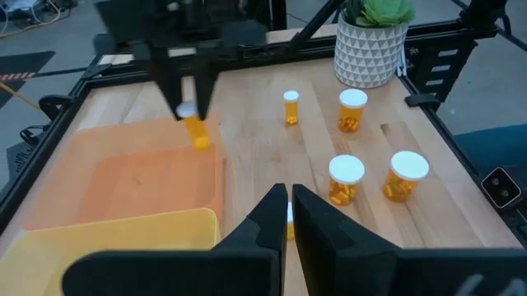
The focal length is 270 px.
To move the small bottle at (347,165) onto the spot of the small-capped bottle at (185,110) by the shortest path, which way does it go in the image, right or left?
left
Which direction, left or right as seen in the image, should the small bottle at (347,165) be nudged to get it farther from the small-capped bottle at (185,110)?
right
